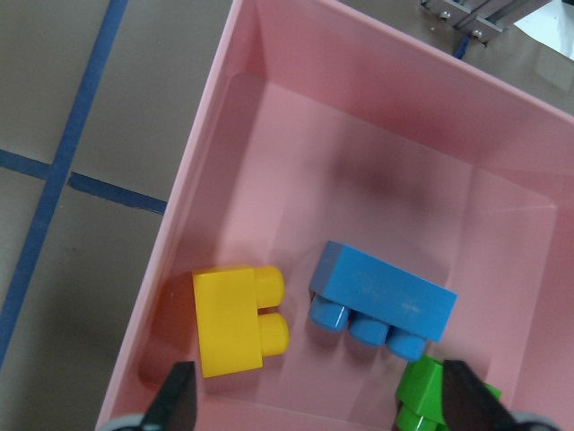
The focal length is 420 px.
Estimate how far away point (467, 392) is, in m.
0.125
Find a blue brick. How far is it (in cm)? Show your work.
Pixel: (386, 301)
Opposite edges: (312, 277), (443, 332)
Apparent span = √((443 − 312)² + (332 − 277)²) = 142 px
True span ≈ 10.0 cm
Depth = focal length × true span ÷ apparent span = 420 × 10.0 ÷ 142 = 29.6 cm
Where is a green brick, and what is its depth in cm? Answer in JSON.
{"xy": [430, 391], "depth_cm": 29.3}
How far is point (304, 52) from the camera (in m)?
0.248
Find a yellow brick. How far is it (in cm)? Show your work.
Pixel: (231, 324)
Opposite edges: (236, 267), (247, 370)
Apparent span = √((247 − 236)² + (370 − 267)²) = 104 px
True span ≈ 6.5 cm
Depth = focal length × true span ÷ apparent span = 420 × 6.5 ÷ 104 = 26.2 cm
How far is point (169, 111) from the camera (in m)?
0.281
